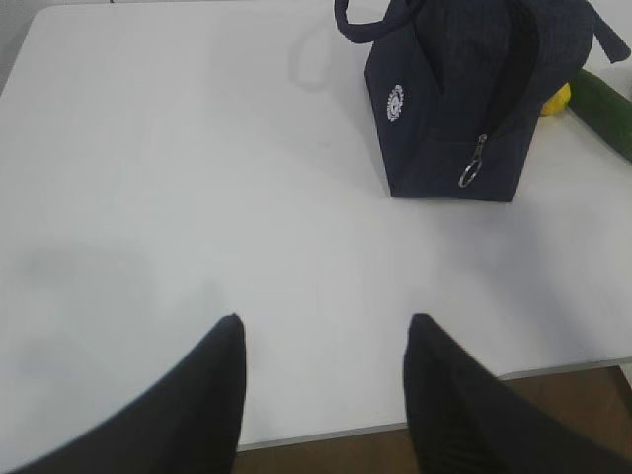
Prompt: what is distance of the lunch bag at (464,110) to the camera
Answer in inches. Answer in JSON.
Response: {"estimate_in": 15.2}

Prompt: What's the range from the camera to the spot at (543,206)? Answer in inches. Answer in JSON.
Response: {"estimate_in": 18.6}

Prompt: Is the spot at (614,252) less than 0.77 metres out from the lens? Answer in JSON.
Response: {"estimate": true}

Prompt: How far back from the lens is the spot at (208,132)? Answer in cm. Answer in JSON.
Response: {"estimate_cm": 52.5}

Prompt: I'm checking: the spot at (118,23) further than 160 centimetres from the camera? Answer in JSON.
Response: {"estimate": false}

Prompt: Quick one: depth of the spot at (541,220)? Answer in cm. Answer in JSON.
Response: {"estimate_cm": 46.3}

